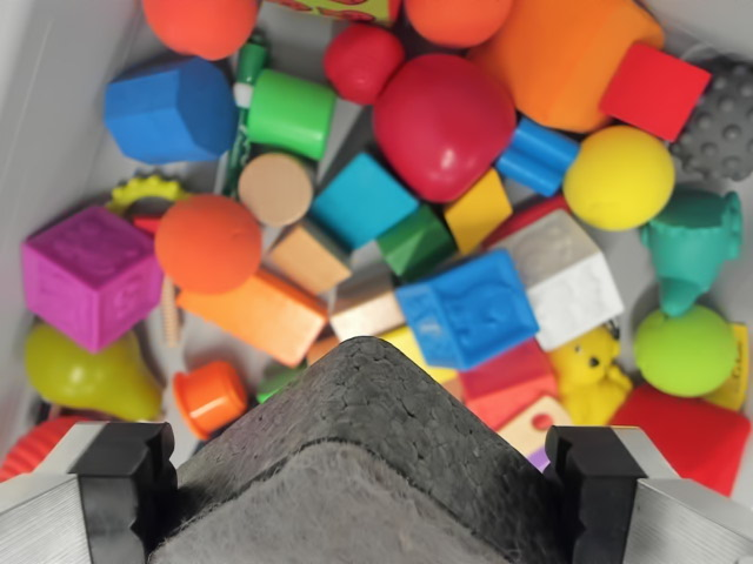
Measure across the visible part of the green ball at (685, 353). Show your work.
Real size ≈ 5.3 cm
Edge pixels: (682, 315), (690, 396)
Size in the image = √((690 − 682)² + (396 − 315)²) = 81 px
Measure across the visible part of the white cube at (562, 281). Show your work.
Real size ≈ 7.7 cm
Edge pixels: (530, 222), (588, 330)
Size in the image = √((588 − 530)² + (330 − 222)²) = 123 px
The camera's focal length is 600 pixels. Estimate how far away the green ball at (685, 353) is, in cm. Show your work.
Distance = focal length × real size ÷ size in the image = 600 × 5.3 ÷ 81 = 39.3 cm
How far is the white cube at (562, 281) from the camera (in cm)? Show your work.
Distance = focal length × real size ÷ size in the image = 600 × 7.7 ÷ 123 = 37.6 cm
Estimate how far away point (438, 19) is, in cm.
32.0
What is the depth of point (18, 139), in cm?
29.7
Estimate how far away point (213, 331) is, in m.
0.42
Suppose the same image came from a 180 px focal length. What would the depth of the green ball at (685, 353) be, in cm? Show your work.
Distance = focal length × real size ÷ size in the image = 180 × 5.3 ÷ 81 = 11.8 cm
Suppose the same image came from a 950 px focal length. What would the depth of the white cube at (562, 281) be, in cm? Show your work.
Distance = focal length × real size ÷ size in the image = 950 × 7.7 ÷ 123 = 59.5 cm
